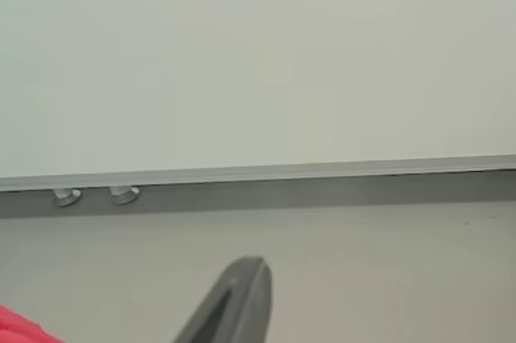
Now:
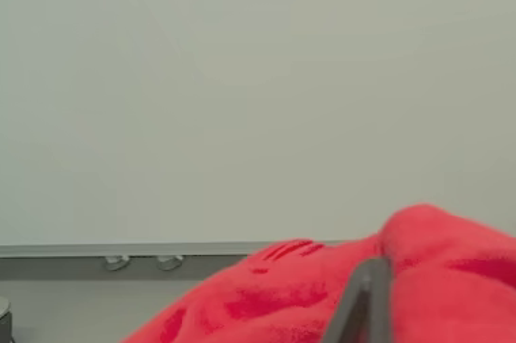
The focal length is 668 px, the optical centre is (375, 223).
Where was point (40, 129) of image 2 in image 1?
out of view
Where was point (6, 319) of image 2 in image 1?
out of view
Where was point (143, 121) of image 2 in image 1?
[84, 33]
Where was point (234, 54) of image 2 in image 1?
out of view
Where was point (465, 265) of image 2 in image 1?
moved
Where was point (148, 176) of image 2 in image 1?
[94, 97]
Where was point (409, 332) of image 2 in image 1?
moved
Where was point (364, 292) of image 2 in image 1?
on the gripper
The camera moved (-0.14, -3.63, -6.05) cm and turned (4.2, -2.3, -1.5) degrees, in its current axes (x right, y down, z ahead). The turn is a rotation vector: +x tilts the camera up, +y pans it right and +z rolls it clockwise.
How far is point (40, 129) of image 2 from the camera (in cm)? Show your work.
In image 1: out of view, so can't triangulate
Estimated depth ≈ 83.7 cm
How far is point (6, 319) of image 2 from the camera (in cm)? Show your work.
In image 1: out of view, so can't triangulate
Estimated depth ≈ 86.2 cm
